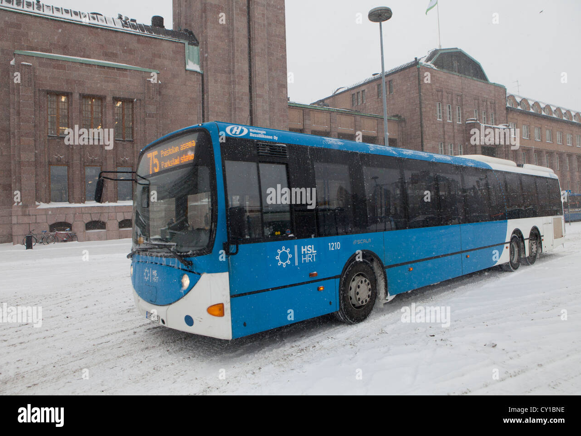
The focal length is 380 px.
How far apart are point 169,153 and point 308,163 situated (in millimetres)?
2008

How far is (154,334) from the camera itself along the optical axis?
595 centimetres

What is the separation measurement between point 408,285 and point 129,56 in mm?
24888

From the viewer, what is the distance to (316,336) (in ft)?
18.7

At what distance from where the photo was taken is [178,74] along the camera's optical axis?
26625 mm

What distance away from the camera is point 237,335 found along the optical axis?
4591 millimetres

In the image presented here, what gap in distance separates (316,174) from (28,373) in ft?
15.0

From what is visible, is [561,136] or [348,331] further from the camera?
[561,136]

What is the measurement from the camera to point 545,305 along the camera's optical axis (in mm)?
6675

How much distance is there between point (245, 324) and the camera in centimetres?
470

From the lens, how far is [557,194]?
1371cm

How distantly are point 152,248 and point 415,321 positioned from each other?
428cm

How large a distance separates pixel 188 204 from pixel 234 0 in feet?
93.6

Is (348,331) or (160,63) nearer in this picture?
(348,331)

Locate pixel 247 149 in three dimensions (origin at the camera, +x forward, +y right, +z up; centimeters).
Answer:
(501, -58, 91)

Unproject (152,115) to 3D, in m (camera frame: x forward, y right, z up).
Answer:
(24.81, -9.08, 6.75)

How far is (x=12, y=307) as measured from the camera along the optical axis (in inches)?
316

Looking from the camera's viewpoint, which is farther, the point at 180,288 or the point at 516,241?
the point at 516,241

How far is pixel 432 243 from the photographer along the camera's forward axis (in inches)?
314

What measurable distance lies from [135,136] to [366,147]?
21512mm
